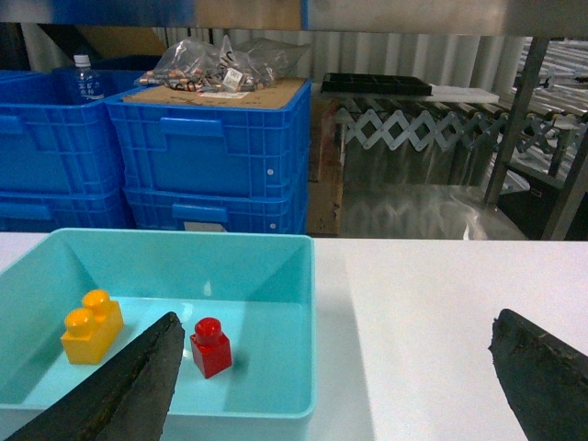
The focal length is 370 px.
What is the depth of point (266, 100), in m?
0.724
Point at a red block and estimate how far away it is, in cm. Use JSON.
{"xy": [211, 344], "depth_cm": 36.8}
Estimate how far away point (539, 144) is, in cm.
157.3
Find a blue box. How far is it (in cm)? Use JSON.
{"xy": [60, 144], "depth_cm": 61.5}
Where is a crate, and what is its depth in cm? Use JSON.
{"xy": [250, 280], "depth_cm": 47.2}
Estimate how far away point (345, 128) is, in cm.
148.4
